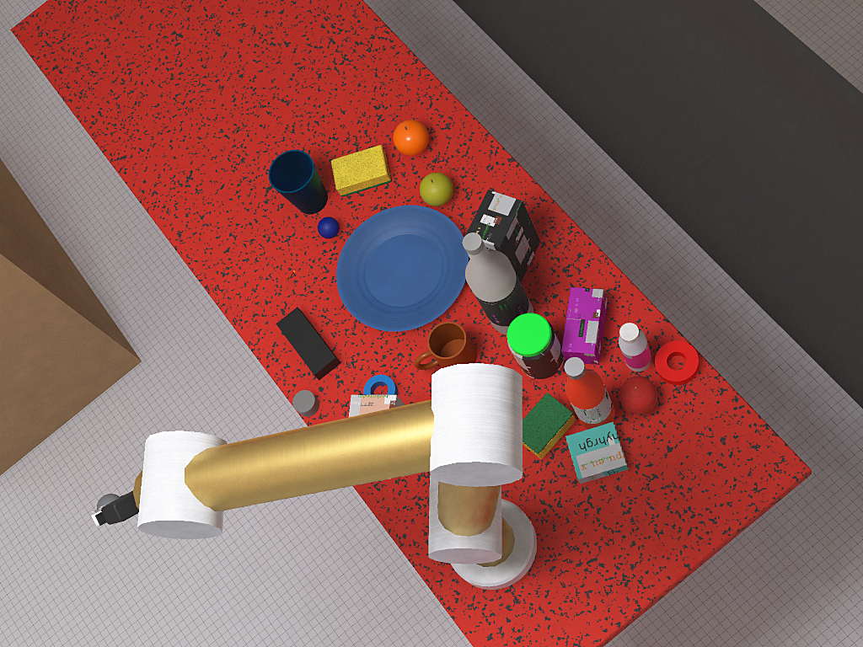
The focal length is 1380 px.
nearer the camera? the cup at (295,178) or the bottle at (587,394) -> The bottle.
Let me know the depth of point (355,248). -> Approximately 2.47 metres.
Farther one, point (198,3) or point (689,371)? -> Point (198,3).
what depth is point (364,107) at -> Approximately 2.59 metres.
